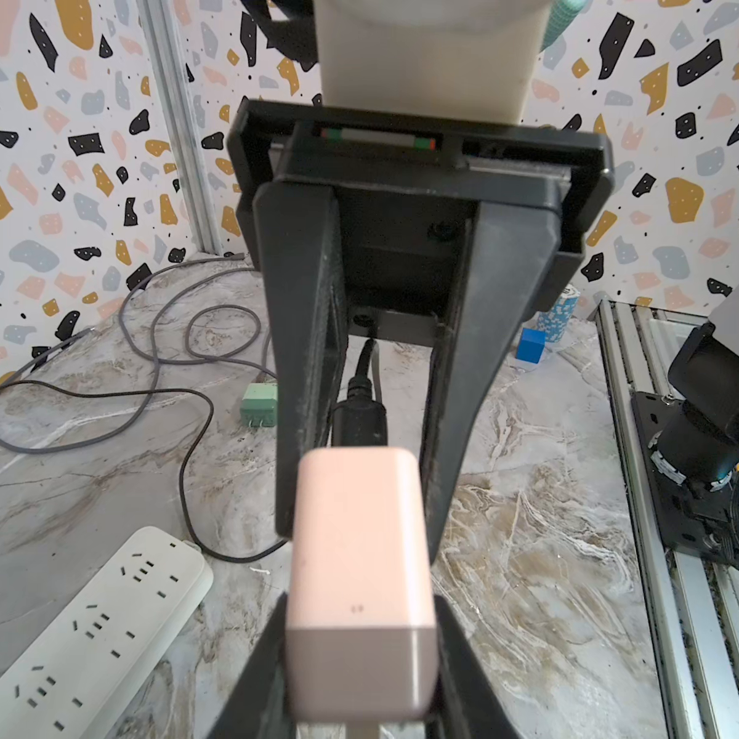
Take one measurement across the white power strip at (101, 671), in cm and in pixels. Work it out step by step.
Physical size: about 7.8 cm
Edges: (49, 623), (131, 699)
Size in the image = sqrt((131 - 49)^2 + (699 - 623)^2) = 112 px
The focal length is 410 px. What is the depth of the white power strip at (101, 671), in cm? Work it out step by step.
Distance from the camera = focal length * physical size / size in the image = 410 * 7.8 / 112 = 28.6 cm
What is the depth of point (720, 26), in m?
0.487
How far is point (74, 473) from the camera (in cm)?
41.7
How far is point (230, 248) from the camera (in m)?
0.833
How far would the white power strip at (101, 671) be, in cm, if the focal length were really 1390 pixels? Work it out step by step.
Distance from the camera = focal length * physical size / size in the image = 1390 * 7.8 / 112 = 96.8 cm
